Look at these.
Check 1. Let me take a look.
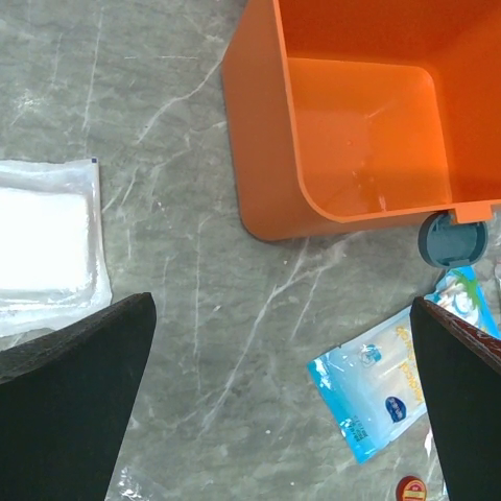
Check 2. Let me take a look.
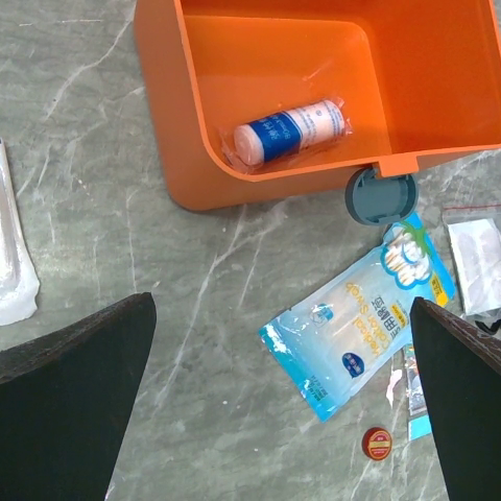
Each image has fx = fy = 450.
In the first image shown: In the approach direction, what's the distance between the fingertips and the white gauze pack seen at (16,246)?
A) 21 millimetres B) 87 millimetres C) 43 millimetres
B
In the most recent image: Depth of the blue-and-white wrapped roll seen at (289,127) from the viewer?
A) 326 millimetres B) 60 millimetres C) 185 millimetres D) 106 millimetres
A
